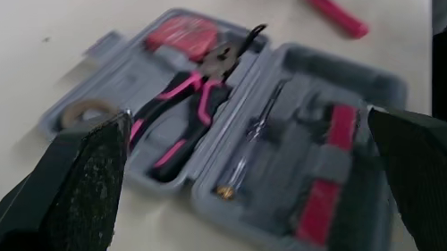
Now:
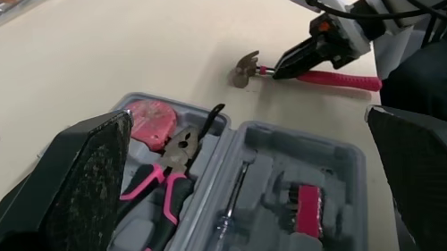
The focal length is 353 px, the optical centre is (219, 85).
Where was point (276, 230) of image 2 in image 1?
[307, 142]
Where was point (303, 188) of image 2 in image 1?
[338, 108]
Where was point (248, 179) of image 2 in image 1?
[284, 95]
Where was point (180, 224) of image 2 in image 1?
[213, 125]
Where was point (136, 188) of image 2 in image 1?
[173, 89]
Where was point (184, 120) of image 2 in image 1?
[224, 37]
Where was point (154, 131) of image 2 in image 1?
[193, 43]
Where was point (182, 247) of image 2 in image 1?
[214, 145]
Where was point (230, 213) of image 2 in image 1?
[262, 122]
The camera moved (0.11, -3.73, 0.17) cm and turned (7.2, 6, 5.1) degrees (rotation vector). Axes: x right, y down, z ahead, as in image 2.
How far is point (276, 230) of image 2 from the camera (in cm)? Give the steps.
Same point in image 1: (307, 142)
Lens distortion: small
Without the rotation = (307, 142) rotated by (-7.2, -6, -5.1) degrees = (277, 180)
Disparity in y = 180 - 230 = -50 px
Pixels from centre = 180 - 85 = 95 px
Depth = (focal length · move down - pixels from centre · move ahead) / disparity = (353 · (-3.73) - 95 · 0.17) / (-50) = (-1316.69 - 16.15) / (-50) = -1332.84 / (-50) = 26.7 cm
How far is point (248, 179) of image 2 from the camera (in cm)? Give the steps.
Same point in image 1: (284, 95)
Lens distortion: small
Without the rotation = (284, 95) rotated by (-7.2, -6, -5.1) degrees = (249, 135)
Disparity in y = 135 - 179 = -44 px
Pixels from centre = 135 - 85 = 50 px
Depth = (focal length · move down - pixels from centre · move ahead) / disparity = (353 · (-3.73) - 50 · 0.17) / (-44) = (-1316.69 - 8.5) / (-44) = -1325.19 / (-44) = 30.1 cm
